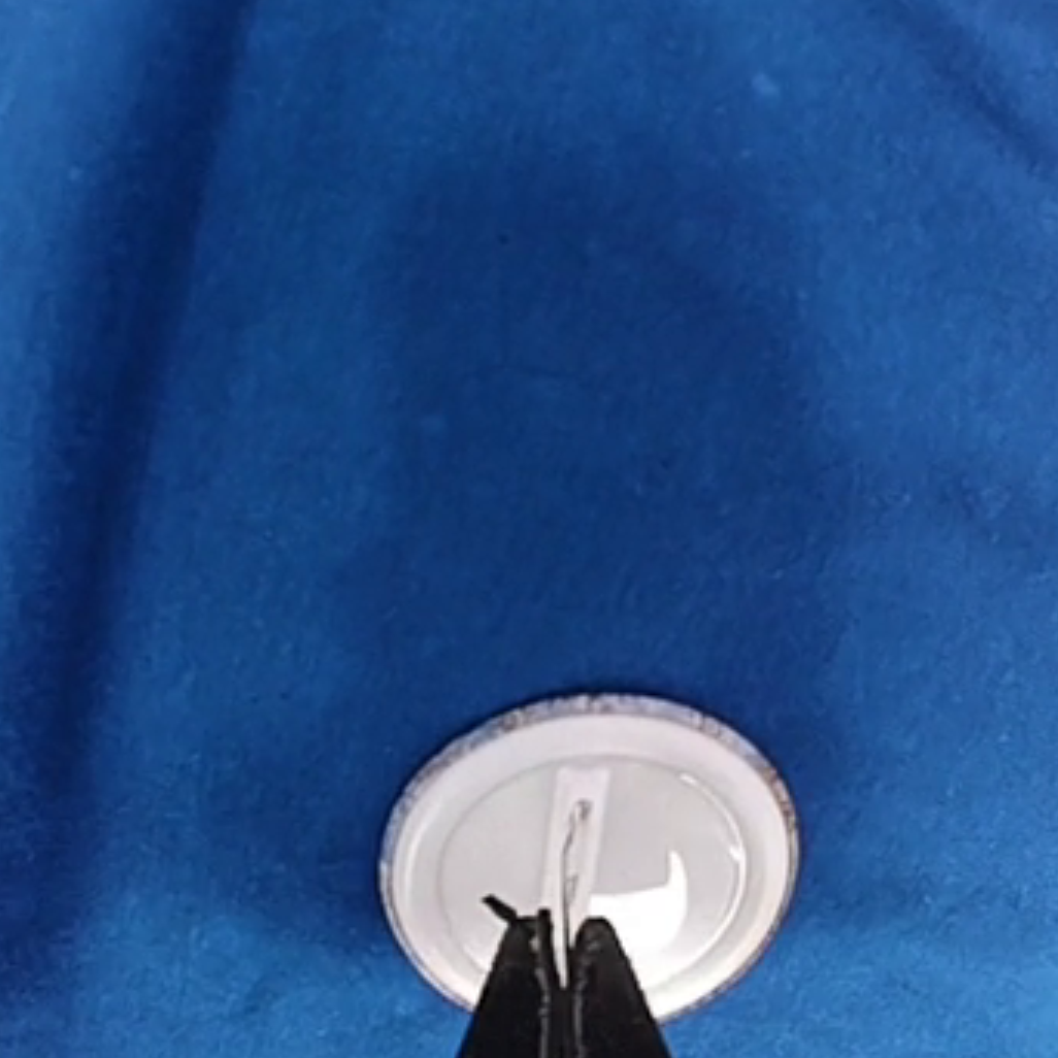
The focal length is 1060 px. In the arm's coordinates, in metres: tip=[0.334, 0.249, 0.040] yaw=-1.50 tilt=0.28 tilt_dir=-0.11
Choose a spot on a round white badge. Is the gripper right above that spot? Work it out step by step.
Round white badge: at (626, 808)
Spot straight below the gripper: (552, 908)
Gap right in the image ≈ 0.007 m
Gap up in the image ≈ 0.015 m
Image right, in the arm's axes = (cos(yaw), sin(yaw)) = (cos(-1.50), sin(-1.50)) = (0.071, -0.997)
Image up, in the arm's axes = (-sin(yaw), cos(yaw)) = (0.997, 0.071)
Move = gap right * image right + gap up * image up = 0.007 * (0.071, -0.997) + 0.015 * (0.997, 0.071) = (0.015, -0.006) m
Target = tip + move = (0.334, 0.249) + (0.015, -0.006) = (0.349, 0.243) m
Distance to move = sqrt(0.015^2 + (-0.006)^2) = 0.016 m
Lined up (within 0.02 m)? 0.016 < 0.02, so yes
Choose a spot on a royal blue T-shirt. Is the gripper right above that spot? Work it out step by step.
Royal blue T-shirt: at (289, 227)
Spot straight below the gripper: (552, 908)
Gap right in the image ≈ -0.021 m
Gap up in the image ≈ 0.070 m
Image right, in the arm's axes = (cos(yaw), sin(yaw)) = (cos(-1.50), sin(-1.50)) = (0.071, -0.997)
Image up, in the arm's axes = (-sin(yaw), cos(yaw)) = (0.997, 0.071)
Move = gap right * image right + gap up * image up = -0.021 * (0.071, -0.997) + 0.070 * (0.997, 0.071) = (0.068, 0.026) m
Target = tip + move = (0.334, 0.249) + (0.068, 0.026) = (0.402, 0.275) m
Distance to move = sqrt(0.068^2 + 0.026^2) = 0.073 m
Lined up (within 0.02 m)? 0.073 >= 0.02, so no
